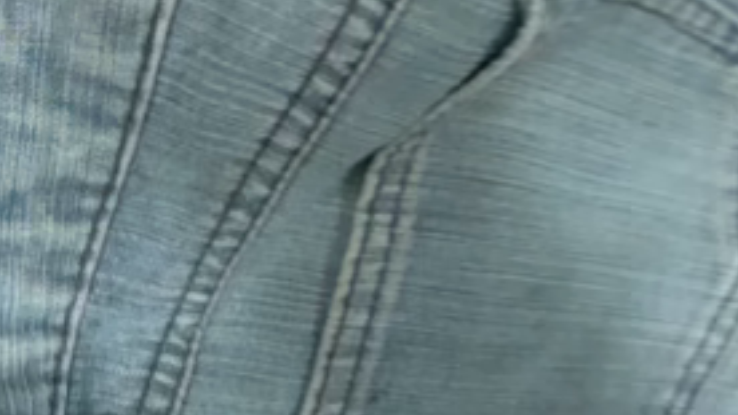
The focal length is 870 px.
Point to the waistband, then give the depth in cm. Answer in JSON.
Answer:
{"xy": [36, 97], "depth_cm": 13.6}

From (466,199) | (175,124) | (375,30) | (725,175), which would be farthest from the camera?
(725,175)

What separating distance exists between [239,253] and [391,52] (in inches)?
1.98

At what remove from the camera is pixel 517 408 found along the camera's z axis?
21.1 centimetres

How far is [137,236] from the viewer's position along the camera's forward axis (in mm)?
154

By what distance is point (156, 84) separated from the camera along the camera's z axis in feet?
0.479

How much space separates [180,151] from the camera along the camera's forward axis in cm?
15.3

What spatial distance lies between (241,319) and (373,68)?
0.057m

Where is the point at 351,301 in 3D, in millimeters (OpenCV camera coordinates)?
(-4, 20, 186)

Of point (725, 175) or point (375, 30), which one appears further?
point (725, 175)

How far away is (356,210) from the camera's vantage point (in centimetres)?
18.2

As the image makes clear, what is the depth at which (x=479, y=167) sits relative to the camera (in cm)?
19.7

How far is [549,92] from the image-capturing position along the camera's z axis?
0.203m

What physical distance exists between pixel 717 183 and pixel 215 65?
0.143 meters

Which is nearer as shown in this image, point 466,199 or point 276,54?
point 276,54

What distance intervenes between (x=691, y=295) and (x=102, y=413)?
0.502 feet

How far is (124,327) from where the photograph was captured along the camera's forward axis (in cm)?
16.1

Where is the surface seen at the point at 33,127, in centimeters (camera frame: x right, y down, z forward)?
(-5.5, -1.3, 13.6)
